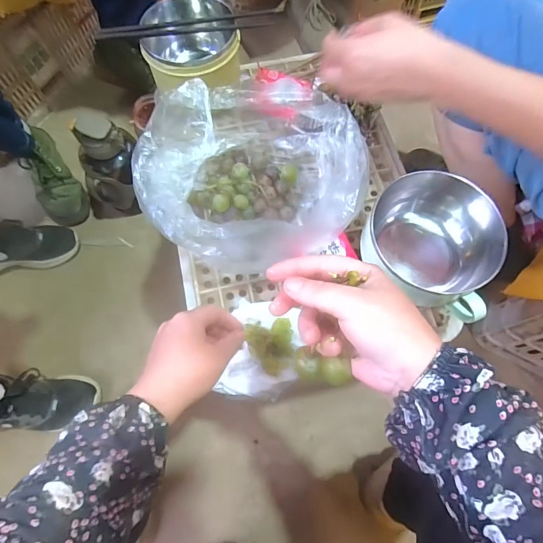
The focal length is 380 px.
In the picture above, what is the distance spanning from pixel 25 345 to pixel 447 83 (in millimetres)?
834

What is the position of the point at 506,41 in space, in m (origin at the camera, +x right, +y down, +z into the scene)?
(0.270, -0.265, 0.436)

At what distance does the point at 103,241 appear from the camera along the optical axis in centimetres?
83.6

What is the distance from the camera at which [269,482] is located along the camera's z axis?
678 mm

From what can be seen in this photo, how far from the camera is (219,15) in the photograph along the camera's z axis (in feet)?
1.74

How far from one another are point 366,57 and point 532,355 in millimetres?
655

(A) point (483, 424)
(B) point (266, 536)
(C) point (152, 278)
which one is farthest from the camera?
(C) point (152, 278)

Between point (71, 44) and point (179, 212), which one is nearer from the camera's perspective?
point (179, 212)

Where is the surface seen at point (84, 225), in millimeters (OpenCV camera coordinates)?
(-411, -101, 832)

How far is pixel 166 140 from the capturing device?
48.9cm

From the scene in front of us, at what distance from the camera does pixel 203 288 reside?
512 millimetres

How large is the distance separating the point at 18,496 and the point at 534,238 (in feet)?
2.54

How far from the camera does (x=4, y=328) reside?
30.83 inches

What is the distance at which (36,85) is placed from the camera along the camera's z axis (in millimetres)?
895

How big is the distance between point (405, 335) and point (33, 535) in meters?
0.25

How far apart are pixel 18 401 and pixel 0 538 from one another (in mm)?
529

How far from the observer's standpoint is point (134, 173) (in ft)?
1.50

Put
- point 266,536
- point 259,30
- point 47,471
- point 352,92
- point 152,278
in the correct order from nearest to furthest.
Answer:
point 47,471 < point 352,92 < point 266,536 < point 152,278 < point 259,30

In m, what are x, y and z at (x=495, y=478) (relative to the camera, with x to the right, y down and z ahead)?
(0.126, 0.116, 0.213)

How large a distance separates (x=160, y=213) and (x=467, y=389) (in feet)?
1.16

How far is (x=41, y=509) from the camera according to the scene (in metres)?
0.23

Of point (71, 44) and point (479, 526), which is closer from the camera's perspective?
point (479, 526)

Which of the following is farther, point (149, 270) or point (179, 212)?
point (149, 270)
